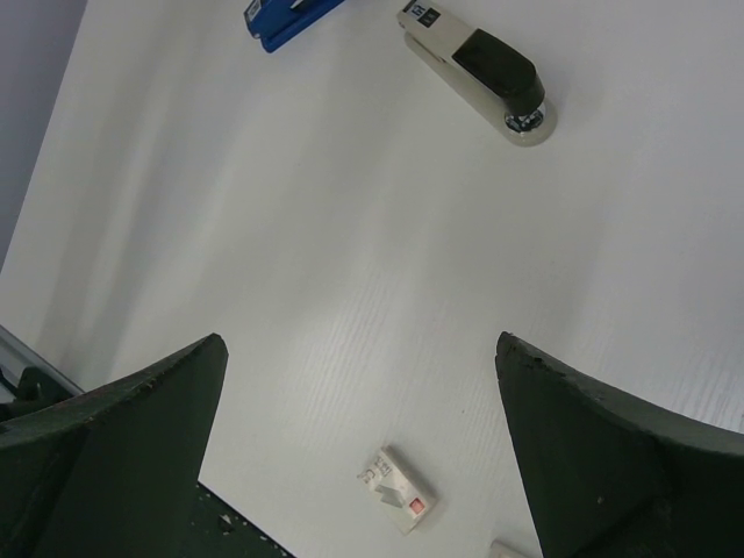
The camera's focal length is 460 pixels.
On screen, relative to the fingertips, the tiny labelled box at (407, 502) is lower.
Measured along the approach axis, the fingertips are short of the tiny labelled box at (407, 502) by 0.2 inches.
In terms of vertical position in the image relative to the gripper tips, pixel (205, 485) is further down.
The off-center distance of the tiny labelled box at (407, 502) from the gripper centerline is 1.1 inches right.
